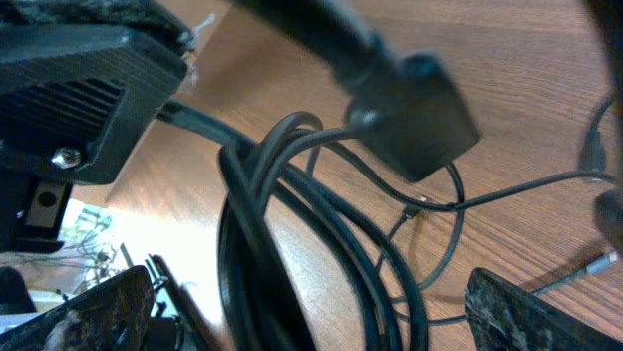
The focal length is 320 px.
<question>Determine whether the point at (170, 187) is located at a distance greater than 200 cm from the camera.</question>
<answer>No.</answer>
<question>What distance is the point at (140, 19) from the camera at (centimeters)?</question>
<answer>Around 6.4 cm.</answer>
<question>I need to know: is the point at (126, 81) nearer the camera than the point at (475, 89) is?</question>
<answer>Yes.</answer>
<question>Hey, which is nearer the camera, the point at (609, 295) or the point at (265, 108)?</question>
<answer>The point at (609, 295).</answer>
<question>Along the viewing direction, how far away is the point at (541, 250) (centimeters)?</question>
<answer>Around 30.7 cm.</answer>
